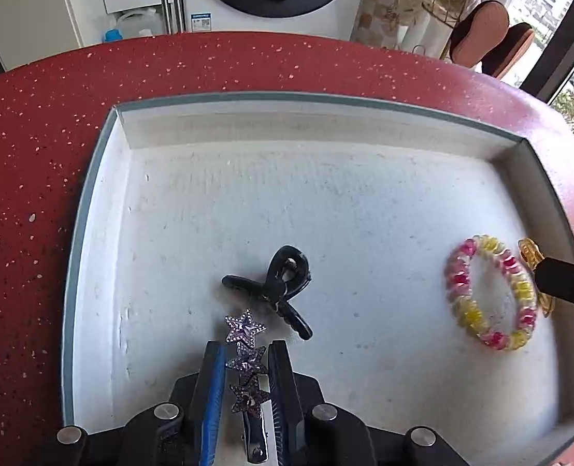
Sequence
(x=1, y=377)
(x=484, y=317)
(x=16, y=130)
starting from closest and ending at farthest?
(x=1, y=377) → (x=484, y=317) → (x=16, y=130)

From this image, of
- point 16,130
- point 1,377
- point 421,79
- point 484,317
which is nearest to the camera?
point 1,377

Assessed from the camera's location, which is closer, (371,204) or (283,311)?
(283,311)

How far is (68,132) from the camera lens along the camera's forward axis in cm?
17.5

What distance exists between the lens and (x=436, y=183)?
189 mm

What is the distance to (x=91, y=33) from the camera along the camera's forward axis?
2.172 ft

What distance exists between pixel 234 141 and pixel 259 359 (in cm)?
12.0

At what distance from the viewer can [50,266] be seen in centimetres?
13.2

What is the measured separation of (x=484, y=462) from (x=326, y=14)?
1.219 m

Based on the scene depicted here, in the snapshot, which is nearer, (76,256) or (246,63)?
(76,256)

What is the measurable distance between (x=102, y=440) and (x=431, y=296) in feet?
0.503

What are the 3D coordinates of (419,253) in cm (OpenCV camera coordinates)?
(7.1, 1.0, 16.1)

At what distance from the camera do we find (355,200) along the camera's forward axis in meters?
0.170

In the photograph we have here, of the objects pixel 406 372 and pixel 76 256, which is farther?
pixel 406 372

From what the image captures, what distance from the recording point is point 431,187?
18.6 cm

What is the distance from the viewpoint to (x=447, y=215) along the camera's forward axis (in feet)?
0.582

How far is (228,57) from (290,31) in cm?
94.5

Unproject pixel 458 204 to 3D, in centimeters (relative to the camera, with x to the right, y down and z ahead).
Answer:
(11.1, -2.1, 18.4)

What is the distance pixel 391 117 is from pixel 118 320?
0.183m

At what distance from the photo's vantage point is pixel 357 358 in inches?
5.14

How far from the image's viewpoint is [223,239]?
14.9cm

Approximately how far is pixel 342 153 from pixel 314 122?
1.00 inches

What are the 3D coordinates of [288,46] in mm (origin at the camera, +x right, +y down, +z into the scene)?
(6, -166, 250)
